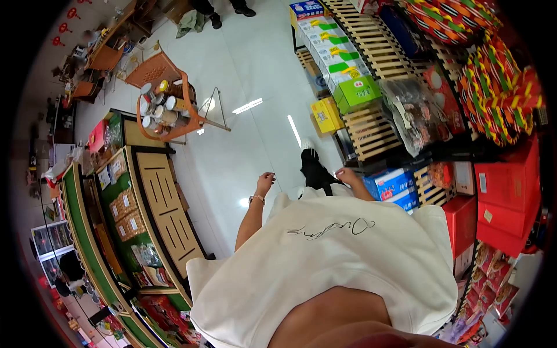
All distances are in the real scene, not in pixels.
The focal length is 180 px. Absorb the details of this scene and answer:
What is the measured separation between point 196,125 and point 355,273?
1.236m

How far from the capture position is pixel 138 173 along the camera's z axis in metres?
1.052

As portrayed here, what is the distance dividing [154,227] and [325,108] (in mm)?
1508

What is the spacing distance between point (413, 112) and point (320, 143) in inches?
34.94

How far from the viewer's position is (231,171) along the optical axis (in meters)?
1.573

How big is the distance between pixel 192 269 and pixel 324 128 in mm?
1115

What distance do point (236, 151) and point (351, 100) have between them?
3.475 ft

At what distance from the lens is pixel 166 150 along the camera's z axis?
58.75 inches

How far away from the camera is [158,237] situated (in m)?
1.006

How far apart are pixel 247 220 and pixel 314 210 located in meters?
0.239

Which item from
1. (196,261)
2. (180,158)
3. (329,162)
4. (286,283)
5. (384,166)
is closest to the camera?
(286,283)

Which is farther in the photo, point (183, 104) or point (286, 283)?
point (183, 104)

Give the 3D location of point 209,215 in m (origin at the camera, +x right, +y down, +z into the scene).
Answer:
(-0.724, 0.406, 1.618)

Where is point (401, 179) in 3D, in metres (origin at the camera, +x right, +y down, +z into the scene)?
(0.602, 0.022, 0.761)

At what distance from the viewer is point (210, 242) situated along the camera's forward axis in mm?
1625

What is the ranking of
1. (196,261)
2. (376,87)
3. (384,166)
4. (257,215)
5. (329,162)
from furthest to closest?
(329,162), (384,166), (376,87), (257,215), (196,261)

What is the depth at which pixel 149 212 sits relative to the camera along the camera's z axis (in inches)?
40.13

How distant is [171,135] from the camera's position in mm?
1143

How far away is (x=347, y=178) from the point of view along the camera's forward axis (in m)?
0.661

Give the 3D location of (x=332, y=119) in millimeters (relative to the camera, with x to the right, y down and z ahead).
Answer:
(345, -381, 1157)

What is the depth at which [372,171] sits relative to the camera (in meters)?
0.936

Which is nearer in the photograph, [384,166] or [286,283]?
[286,283]

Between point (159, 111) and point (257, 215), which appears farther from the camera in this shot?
point (159, 111)
